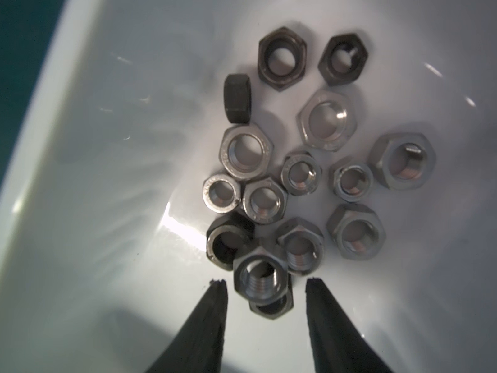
What's the offset between my fingertips and the silver nut seen at (402, 159), per axis of my own frame (inches)? Digits only. Count right and up and forward as positive.
(2.5, 2.0, 1.4)

What distance along the pointing axis separates the jaws from the dull black nut seen at (236, 89) (inches)? Digits only.
1.3

sideways offset the dull black nut seen at (236, 89) vs gripper
(in inches) Digits only. Use signs: + is right.
-0.6

